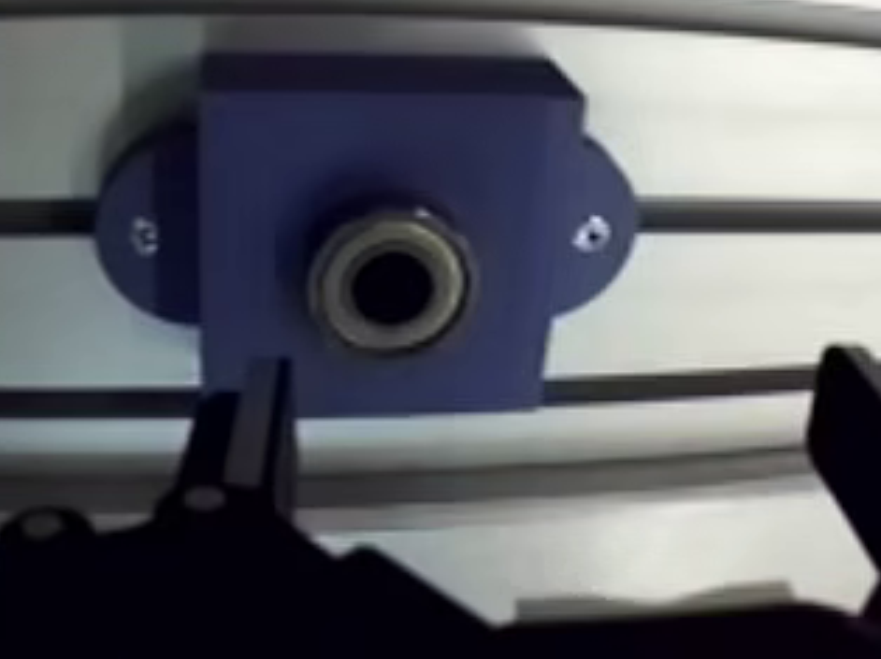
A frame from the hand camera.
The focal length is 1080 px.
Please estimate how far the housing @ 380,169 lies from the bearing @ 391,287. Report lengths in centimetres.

2.5 cm

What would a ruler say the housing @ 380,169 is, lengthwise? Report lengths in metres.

0.119 m

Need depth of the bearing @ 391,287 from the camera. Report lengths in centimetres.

21.6 cm

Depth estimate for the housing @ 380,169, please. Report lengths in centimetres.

20.7 cm

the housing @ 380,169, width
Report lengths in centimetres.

7.6 cm

